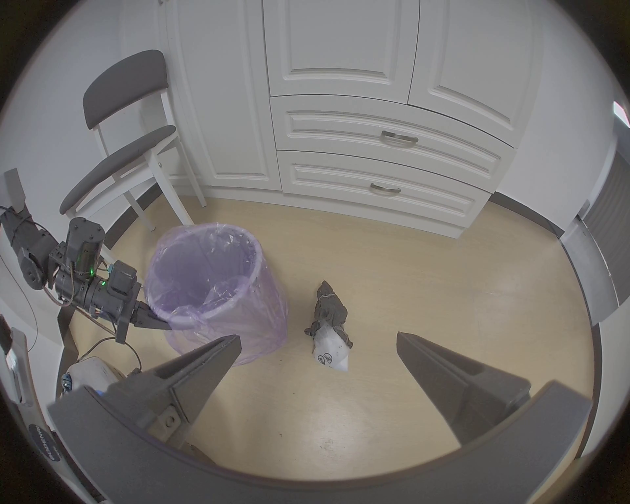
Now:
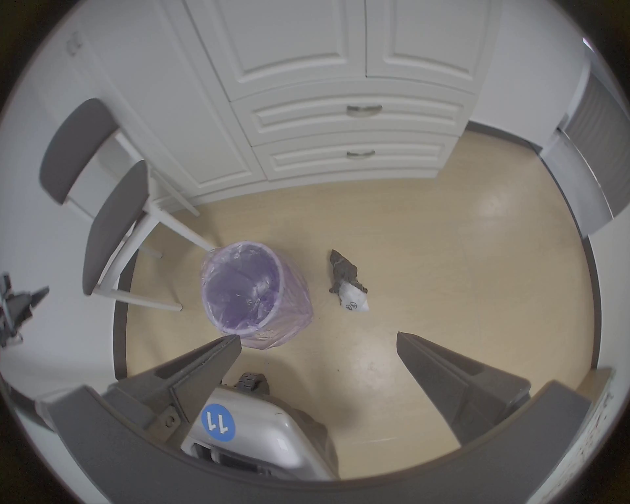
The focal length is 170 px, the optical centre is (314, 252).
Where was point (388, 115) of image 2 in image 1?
[422, 151]
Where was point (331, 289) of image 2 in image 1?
[307, 329]
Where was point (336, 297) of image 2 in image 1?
[310, 341]
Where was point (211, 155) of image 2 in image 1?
[236, 146]
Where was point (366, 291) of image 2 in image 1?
[350, 346]
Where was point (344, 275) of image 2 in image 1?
[328, 313]
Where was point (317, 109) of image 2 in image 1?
[351, 127]
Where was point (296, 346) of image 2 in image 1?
[238, 384]
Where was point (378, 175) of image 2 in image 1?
[398, 221]
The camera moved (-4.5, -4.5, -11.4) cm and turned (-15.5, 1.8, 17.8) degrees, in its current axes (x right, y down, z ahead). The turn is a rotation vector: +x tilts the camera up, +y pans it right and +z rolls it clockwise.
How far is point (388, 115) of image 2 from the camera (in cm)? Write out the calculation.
In image 1: (422, 151)
Lens distortion: too large to triangulate
Estimated depth: about 43.0 cm
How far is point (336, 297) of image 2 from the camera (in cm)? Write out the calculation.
In image 1: (310, 341)
Lens distortion: too large to triangulate
Estimated depth: about 57.4 cm
